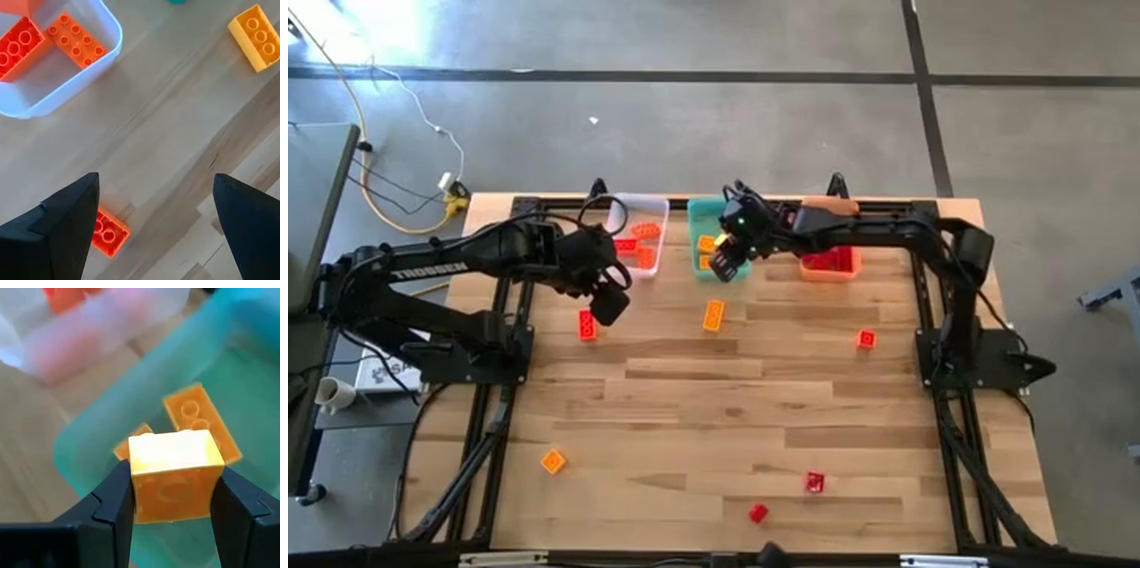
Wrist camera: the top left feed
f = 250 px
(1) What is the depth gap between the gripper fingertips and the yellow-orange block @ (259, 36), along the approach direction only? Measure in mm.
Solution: About 203 mm, forward only.
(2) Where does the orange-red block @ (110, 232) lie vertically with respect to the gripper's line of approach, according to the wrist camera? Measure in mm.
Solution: Approximately 117 mm down.
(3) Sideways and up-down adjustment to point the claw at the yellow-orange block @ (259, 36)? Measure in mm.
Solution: 124 mm to the right and 71 mm up in the end effector's frame.
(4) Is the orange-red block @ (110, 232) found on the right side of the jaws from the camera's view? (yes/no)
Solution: No.
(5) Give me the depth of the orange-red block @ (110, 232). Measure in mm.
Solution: Its depth is about 254 mm.
